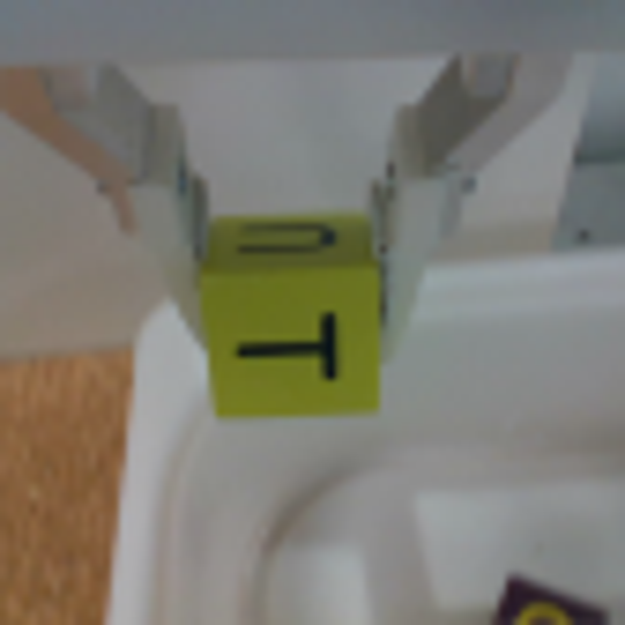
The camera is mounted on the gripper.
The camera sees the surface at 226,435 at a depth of 28.0 cm.
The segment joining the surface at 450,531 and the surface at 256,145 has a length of 17.5 cm.
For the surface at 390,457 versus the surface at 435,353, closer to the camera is the surface at 435,353.
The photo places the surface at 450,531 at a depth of 32.3 cm.
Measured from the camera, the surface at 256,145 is 30.7 cm away.
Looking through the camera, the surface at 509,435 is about 34.2 cm away.
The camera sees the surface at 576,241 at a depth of 73.9 cm.
